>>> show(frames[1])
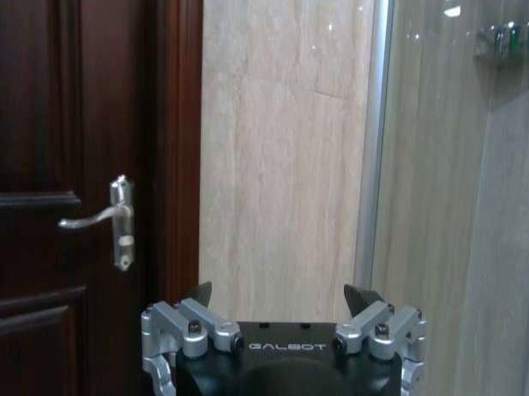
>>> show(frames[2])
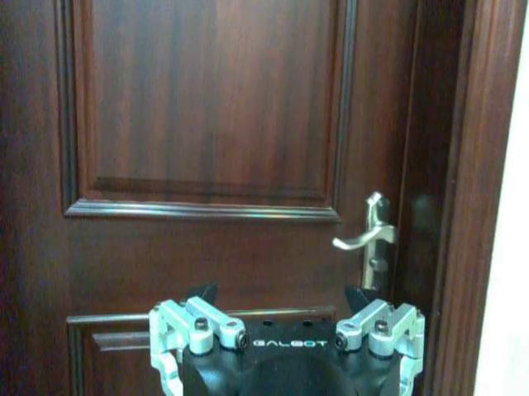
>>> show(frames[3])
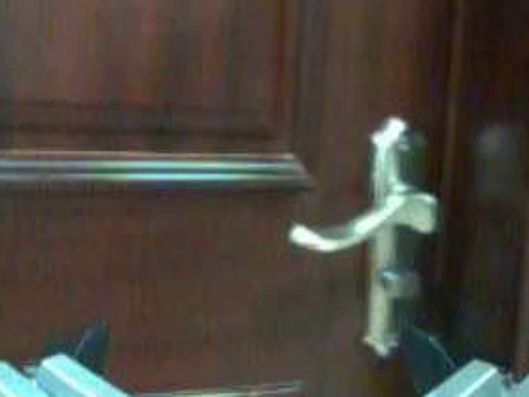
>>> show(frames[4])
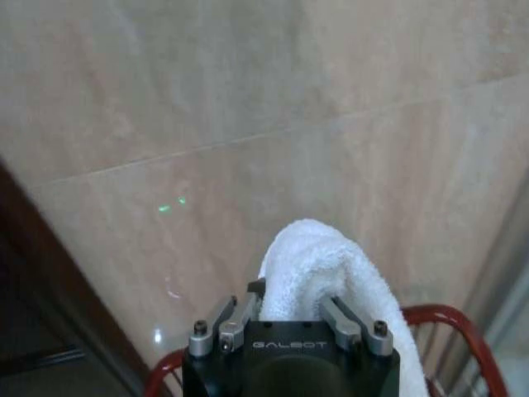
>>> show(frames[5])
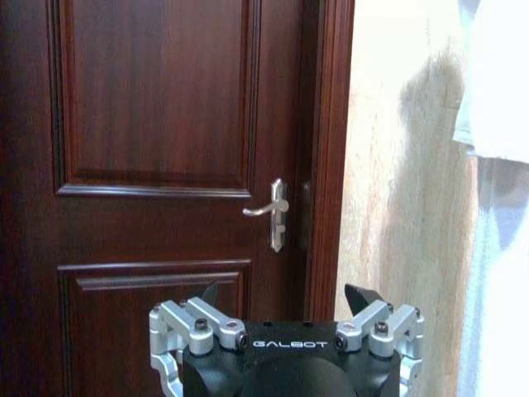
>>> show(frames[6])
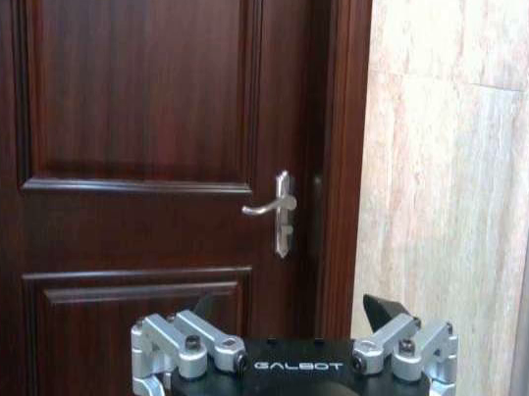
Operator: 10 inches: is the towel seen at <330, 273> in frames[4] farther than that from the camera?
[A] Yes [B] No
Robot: B
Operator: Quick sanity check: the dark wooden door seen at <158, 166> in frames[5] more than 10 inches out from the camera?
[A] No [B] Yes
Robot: B
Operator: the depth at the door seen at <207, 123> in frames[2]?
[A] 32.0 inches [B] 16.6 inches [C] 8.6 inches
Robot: B
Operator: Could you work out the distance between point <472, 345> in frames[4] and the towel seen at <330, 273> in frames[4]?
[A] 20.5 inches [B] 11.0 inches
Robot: B
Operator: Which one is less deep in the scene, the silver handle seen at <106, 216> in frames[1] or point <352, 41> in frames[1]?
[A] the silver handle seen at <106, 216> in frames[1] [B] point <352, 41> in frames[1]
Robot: A
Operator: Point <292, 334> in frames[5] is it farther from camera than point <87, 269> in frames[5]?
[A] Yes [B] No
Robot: B
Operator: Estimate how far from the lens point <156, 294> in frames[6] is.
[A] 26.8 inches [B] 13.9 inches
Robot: A
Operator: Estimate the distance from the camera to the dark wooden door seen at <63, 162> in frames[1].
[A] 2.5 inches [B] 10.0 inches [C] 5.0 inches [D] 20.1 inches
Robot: D
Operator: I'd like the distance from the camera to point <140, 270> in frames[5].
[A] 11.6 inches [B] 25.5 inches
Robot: B
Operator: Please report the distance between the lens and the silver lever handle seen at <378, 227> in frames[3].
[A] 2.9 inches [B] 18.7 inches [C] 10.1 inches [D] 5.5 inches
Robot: B
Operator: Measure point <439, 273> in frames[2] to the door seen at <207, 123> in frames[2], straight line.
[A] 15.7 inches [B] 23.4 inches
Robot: A
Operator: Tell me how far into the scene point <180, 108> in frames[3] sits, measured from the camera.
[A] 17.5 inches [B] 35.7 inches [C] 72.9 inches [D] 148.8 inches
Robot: A
